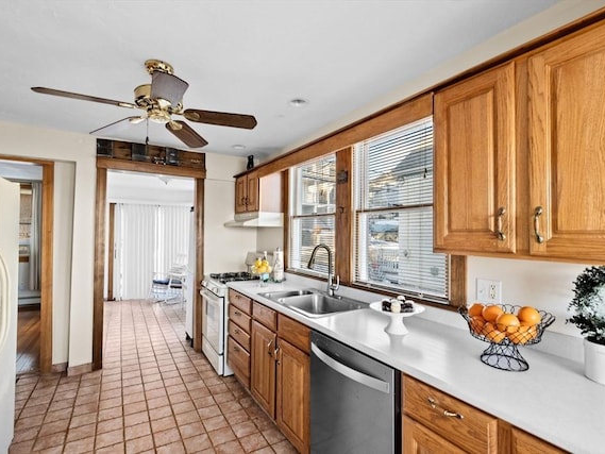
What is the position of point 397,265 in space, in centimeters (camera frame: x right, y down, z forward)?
(67, 27, 221)

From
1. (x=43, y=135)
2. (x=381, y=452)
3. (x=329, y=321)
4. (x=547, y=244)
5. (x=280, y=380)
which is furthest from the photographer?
(x=43, y=135)

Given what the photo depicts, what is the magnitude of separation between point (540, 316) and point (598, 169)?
0.66m

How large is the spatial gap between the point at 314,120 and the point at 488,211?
6.10 feet

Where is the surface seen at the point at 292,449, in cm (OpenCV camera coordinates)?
(-6, 146, 206)

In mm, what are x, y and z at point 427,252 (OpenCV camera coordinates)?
(796, 162, 1984)

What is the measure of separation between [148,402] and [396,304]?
2306mm

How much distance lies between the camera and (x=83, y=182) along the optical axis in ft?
10.4

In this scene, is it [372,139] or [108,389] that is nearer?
[372,139]

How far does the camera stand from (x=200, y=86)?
2135 mm

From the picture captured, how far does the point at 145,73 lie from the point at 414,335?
7.29 feet

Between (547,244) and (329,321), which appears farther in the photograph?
(329,321)

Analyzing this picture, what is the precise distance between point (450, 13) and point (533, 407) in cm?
159

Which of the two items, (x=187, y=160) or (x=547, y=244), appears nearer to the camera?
(x=547, y=244)

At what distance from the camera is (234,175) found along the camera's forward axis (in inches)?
158

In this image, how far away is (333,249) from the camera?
284 centimetres

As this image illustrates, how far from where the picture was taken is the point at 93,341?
3220 millimetres

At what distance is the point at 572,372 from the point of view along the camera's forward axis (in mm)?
1180

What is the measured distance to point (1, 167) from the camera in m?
4.50

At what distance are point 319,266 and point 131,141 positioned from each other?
8.04ft

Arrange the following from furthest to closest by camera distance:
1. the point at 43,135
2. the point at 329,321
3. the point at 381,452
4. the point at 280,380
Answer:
the point at 43,135
the point at 280,380
the point at 329,321
the point at 381,452

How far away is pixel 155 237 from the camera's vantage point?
681cm

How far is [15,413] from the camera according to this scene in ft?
8.07
